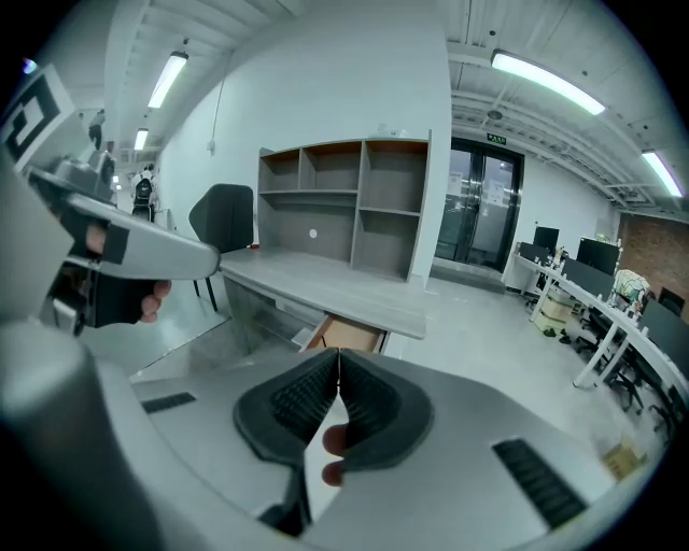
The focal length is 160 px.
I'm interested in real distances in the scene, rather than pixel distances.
What's the length of the vector from point [290, 191] to point [477, 266]? approximately 352.8 cm
which is deeper point [281, 313] or point [477, 266] point [477, 266]
Can you estimate how far point [410, 199] is from point [239, 158]? approximately 131.0 cm
Is point [239, 158] nearer the camera than point [210, 175] is? Reply YES or NO. YES
does the camera sit more than 200 cm from point [290, 191]
Reply YES or NO. NO
What's the camera depth reading for point [410, 199]? approximately 65.0 cm
Is point [407, 137] nearer than 100 cm to the camera or not? Reply YES or NO. YES
In the actual world, point [281, 313] is how far from point [407, 137]? approximately 119.9 cm
